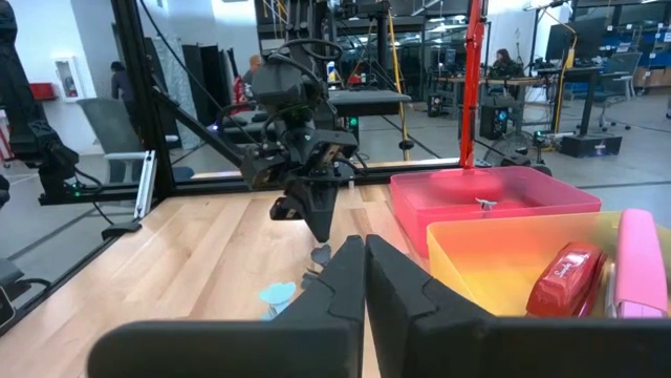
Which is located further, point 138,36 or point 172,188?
point 172,188

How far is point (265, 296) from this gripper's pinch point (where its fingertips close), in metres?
0.25

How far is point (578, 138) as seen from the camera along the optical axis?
141.41 inches

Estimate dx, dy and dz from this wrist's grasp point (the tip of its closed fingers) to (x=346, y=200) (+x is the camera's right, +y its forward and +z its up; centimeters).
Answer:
(1.7, 57.3, 0.0)

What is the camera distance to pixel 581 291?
305 mm

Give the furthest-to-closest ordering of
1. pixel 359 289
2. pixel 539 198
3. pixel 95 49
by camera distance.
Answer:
pixel 95 49
pixel 539 198
pixel 359 289

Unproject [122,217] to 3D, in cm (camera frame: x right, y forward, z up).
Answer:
(-41.1, 65.8, -5.2)

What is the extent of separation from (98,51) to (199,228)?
14.968 feet

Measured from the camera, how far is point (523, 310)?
353 mm

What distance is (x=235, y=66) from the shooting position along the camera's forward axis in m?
4.93

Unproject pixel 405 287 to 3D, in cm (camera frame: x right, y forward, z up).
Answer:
(1.5, 7.0, -2.0)

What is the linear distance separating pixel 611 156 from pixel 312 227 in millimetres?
4391

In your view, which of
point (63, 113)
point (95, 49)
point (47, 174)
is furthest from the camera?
point (95, 49)

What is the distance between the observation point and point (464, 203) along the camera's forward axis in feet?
2.07

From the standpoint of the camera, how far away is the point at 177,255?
50.4 centimetres

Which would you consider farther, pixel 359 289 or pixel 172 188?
pixel 172 188

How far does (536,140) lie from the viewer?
3.56m

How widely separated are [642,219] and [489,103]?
397.9 cm

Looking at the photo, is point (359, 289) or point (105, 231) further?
point (105, 231)

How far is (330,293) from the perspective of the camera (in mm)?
67

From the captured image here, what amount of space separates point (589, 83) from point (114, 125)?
441.6 centimetres

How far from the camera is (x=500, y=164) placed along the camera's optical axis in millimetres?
739

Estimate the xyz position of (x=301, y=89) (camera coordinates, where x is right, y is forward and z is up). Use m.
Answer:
(-0.039, 0.424, 0.126)

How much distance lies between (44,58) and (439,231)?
4.96 metres

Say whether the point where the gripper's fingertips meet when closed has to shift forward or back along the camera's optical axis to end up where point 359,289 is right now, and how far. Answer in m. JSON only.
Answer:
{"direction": "back", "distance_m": 0.040}

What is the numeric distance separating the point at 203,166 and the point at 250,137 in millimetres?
2154

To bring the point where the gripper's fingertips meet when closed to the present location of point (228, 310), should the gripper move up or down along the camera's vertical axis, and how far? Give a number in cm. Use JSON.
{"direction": "down", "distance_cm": 11.6}
